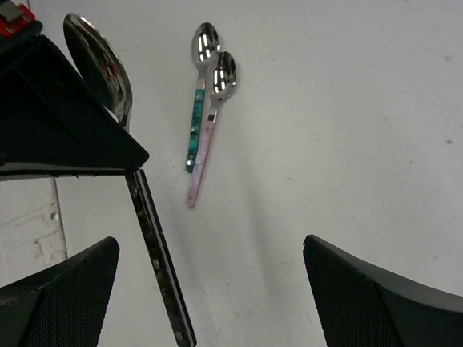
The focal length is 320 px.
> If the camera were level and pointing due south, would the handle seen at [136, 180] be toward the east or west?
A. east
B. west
A
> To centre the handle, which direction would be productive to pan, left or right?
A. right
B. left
B
